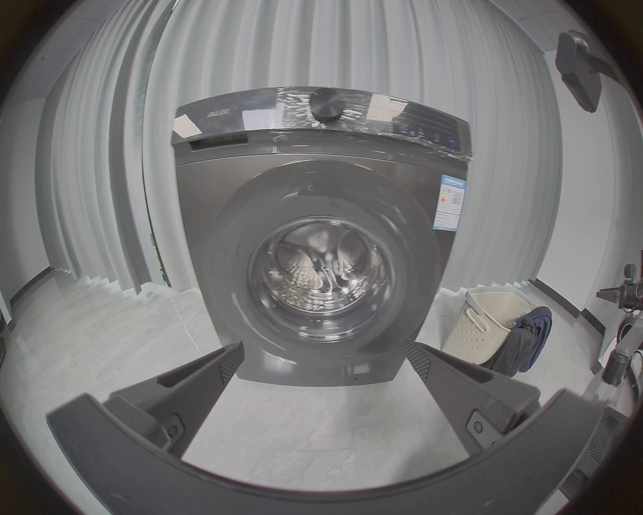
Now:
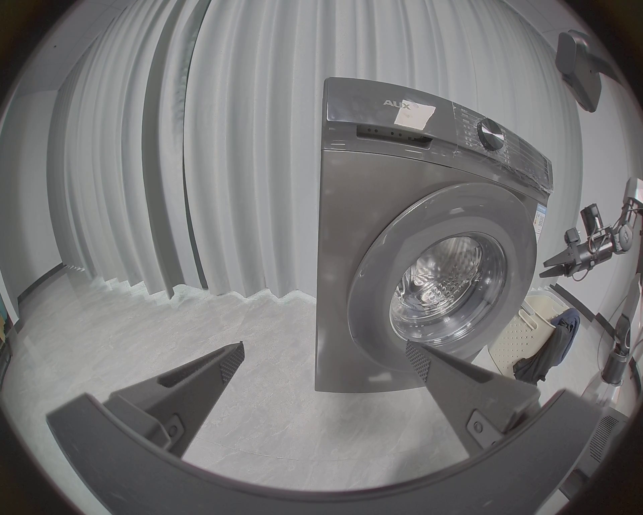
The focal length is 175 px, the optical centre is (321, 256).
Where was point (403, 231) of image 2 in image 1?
[227, 222]
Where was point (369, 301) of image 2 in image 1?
[225, 288]
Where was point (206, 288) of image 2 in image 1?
[169, 285]
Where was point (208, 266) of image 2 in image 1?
[168, 265]
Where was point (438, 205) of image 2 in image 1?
[254, 194]
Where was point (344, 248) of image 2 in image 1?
[201, 242]
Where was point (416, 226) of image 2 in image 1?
[238, 217]
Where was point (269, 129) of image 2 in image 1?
hidden
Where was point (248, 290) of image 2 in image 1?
hidden
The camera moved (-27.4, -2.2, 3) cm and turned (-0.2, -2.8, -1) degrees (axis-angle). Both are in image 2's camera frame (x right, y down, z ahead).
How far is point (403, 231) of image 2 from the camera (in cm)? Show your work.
Match in image 1: (227, 222)
Lens distortion: too large to triangulate
Depth by eye: about 25.4 cm
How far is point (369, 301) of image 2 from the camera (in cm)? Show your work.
Match in image 1: (225, 288)
Lens distortion: too large to triangulate
Depth by eye: about 31.3 cm
